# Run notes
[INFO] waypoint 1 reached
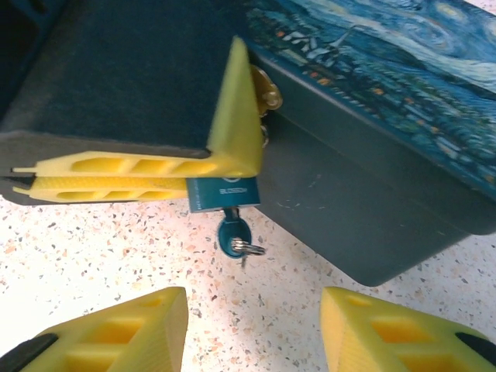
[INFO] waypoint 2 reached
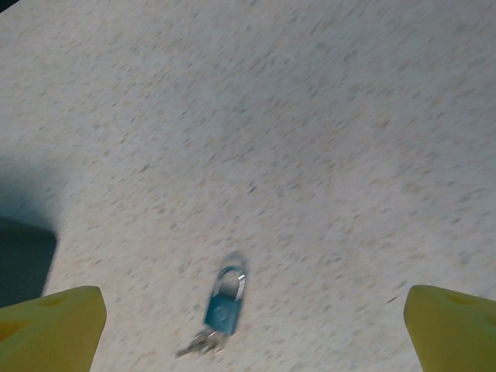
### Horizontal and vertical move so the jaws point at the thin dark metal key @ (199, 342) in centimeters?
4.0 left, 13.5 down

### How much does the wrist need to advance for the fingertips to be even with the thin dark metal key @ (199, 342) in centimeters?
8.7

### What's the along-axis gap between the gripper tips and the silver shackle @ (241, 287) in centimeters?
10.5

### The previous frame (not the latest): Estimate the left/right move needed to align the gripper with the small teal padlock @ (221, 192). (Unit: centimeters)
1.0 left

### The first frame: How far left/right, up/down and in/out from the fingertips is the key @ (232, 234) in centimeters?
0.7 left, 1.7 up, 1.2 forward

